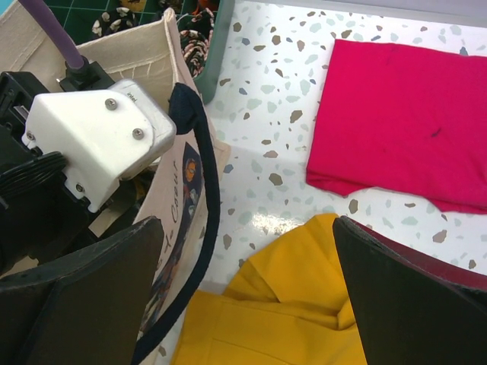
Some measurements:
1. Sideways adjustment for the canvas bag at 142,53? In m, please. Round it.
Something like 0.08 m left.
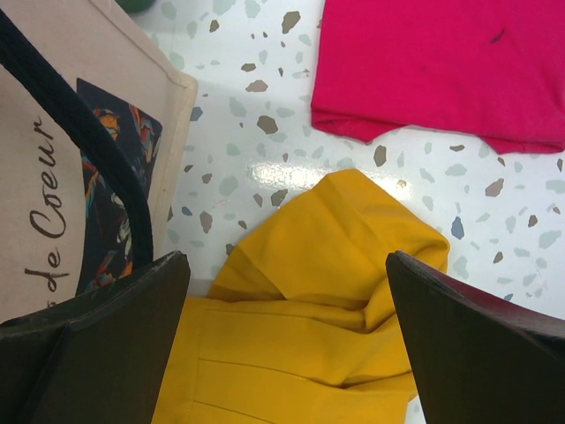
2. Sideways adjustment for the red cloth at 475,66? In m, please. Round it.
Something like 0.17 m right.
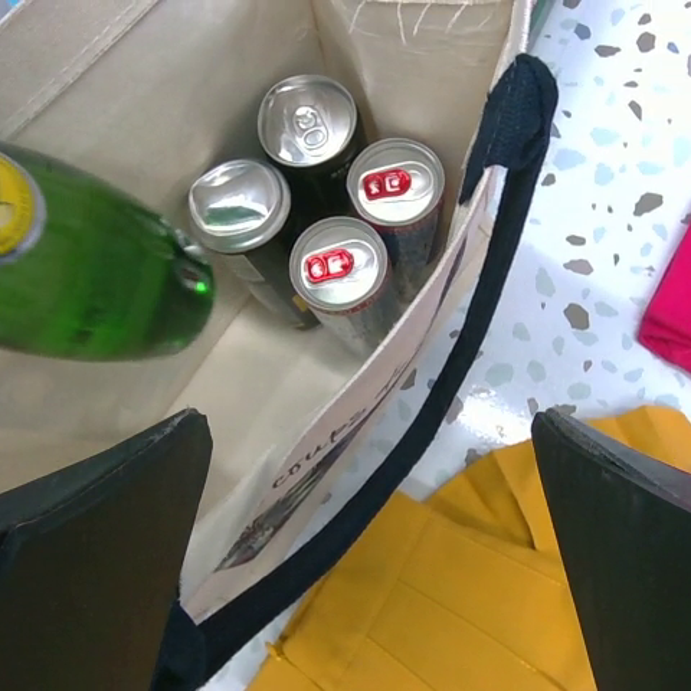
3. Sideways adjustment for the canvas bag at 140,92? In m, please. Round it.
Something like 0.10 m left.
